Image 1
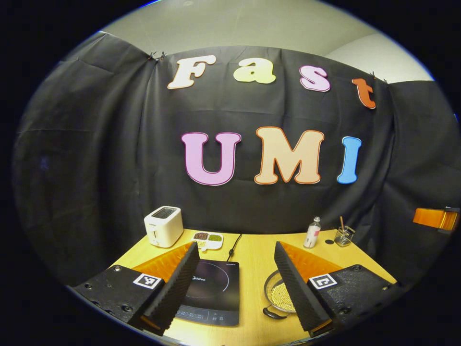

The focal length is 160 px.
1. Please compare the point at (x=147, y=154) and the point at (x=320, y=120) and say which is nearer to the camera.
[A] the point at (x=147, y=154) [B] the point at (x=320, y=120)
B
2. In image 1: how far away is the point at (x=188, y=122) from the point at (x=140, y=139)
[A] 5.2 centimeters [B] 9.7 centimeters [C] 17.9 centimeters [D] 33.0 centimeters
D
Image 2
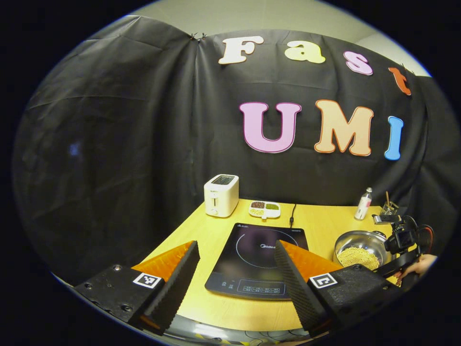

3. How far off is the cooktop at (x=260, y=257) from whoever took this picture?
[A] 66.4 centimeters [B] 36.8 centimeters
B
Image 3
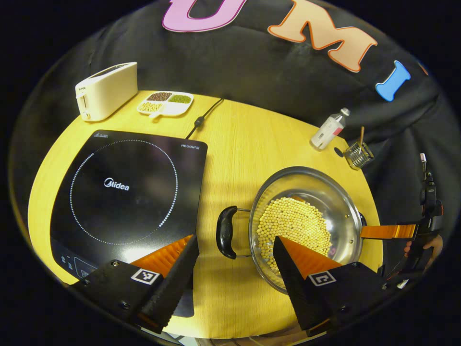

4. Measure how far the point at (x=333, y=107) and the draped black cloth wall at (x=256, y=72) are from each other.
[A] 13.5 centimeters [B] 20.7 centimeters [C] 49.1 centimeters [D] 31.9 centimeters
D
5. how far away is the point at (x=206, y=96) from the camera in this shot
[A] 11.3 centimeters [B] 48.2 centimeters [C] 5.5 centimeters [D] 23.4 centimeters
B
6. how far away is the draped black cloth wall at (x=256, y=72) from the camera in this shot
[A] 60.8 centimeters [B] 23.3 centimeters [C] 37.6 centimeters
C
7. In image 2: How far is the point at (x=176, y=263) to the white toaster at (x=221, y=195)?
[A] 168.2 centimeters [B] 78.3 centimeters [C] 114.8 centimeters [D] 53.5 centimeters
D
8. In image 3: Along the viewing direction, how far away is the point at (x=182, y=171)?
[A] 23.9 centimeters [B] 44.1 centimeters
A
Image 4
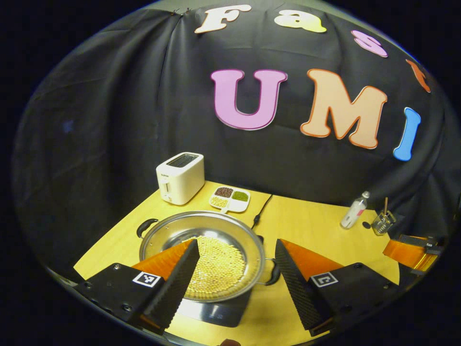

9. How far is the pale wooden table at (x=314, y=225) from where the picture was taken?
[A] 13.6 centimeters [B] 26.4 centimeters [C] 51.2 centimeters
C
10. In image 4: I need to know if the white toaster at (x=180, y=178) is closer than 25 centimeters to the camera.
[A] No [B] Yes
A
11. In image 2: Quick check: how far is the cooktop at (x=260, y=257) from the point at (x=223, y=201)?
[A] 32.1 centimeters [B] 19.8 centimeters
A
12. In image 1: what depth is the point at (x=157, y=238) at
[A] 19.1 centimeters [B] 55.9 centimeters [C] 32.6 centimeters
B
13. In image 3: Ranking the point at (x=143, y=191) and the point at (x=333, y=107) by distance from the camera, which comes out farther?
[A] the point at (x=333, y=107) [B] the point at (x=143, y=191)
A
